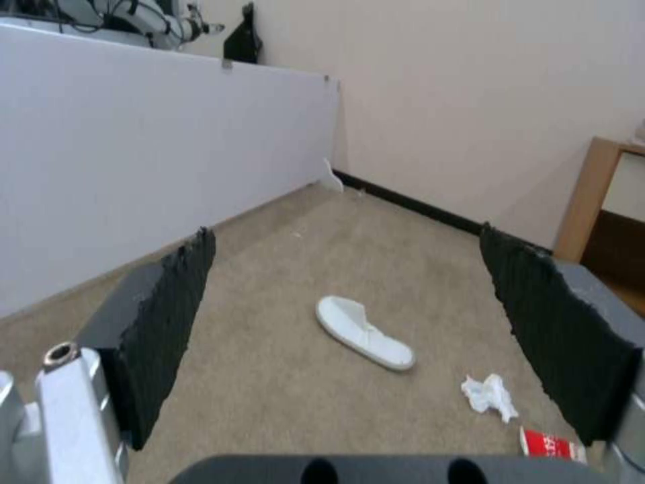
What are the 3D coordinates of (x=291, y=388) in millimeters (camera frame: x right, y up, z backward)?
(-63, -220, -653)

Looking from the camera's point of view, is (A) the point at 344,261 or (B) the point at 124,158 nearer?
(B) the point at 124,158

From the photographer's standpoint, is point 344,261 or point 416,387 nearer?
point 416,387

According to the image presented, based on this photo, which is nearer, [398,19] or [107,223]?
[107,223]

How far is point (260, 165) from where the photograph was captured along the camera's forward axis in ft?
4.08

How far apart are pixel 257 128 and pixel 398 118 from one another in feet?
2.53

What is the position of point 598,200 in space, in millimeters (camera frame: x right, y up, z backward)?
(939, 107, -1099)

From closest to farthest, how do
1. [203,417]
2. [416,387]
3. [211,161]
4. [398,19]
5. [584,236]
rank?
[203,417] → [416,387] → [211,161] → [584,236] → [398,19]

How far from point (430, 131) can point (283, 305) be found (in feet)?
3.55

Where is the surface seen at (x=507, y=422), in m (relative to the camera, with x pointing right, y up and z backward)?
(0.390, -0.285, -0.683)

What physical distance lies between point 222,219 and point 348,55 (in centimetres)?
98.7

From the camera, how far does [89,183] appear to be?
0.71m

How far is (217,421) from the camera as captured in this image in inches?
22.33

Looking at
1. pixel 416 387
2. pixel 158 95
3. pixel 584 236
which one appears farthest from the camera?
pixel 584 236

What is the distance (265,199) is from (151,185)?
52.8 cm

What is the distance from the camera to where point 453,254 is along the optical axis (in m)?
1.34

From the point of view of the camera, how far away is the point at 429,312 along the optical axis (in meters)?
0.97

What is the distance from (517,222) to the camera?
147.7 centimetres

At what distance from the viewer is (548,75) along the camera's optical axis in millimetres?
1335

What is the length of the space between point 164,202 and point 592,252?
56.82 inches

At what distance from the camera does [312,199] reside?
5.021 feet

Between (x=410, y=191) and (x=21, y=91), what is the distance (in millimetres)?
1466

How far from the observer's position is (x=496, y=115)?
4.723 ft
